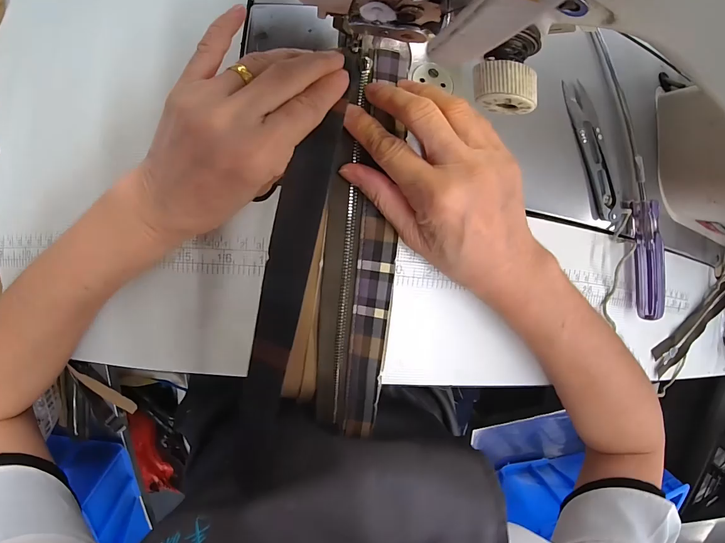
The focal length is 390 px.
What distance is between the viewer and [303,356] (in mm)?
233

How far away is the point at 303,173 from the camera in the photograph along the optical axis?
0.178m

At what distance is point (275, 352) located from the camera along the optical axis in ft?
0.629

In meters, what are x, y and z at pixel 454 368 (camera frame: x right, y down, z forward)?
(0.065, 0.066, 0.258)

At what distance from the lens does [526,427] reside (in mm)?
607

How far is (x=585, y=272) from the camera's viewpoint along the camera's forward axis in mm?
259

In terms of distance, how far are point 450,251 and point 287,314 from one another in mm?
88

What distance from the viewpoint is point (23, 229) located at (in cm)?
19.0

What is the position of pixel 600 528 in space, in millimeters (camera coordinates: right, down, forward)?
(176, 171, 187)

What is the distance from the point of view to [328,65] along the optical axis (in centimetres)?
17.8

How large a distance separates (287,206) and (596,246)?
229 millimetres

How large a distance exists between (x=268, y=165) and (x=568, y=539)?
30.6 centimetres

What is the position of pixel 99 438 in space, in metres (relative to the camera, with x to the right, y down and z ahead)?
(-0.412, 0.258, 0.464)

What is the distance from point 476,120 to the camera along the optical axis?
0.192 meters

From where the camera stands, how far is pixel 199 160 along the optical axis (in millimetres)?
147
